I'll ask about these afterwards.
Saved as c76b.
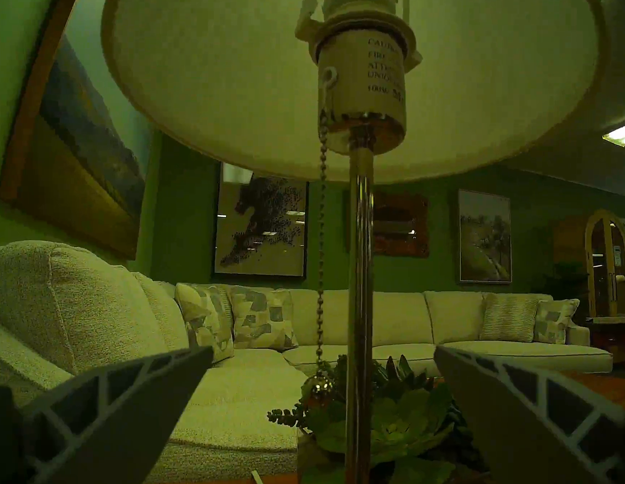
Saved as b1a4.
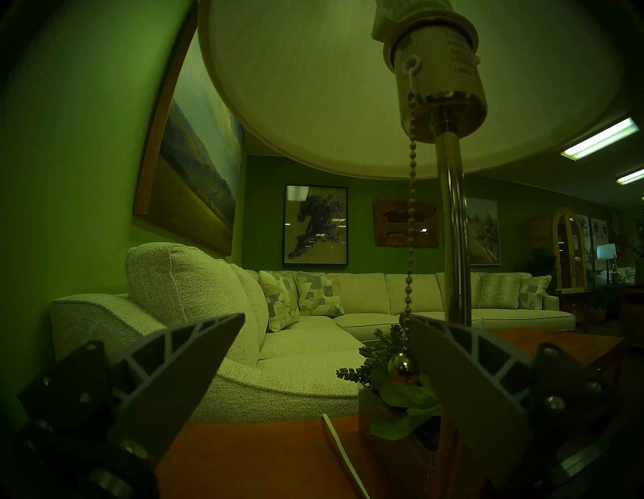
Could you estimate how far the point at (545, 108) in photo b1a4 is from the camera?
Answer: 0.13 m or so.
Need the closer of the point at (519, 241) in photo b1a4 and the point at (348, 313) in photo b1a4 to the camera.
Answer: Looks like the point at (348, 313) in photo b1a4.
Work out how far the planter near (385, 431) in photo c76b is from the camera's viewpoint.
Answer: Approximately 0.32 m.
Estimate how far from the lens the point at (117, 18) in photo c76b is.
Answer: Close to 0.13 m.
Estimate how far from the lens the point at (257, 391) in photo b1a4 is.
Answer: The camera is 0.42 m from the point at (257, 391) in photo b1a4.
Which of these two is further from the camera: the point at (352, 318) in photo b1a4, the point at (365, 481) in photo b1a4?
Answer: It would be the point at (352, 318) in photo b1a4.
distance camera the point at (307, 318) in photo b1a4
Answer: Approximately 2.15 m.
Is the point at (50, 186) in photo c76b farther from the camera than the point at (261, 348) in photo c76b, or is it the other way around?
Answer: I think the point at (261, 348) in photo c76b.
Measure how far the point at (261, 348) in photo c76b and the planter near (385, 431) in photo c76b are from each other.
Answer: About 2.06 m.
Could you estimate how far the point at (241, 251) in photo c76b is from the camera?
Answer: 2.83 m or so.
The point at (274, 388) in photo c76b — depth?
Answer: The point at (274, 388) in photo c76b sits about 1.34 m away.
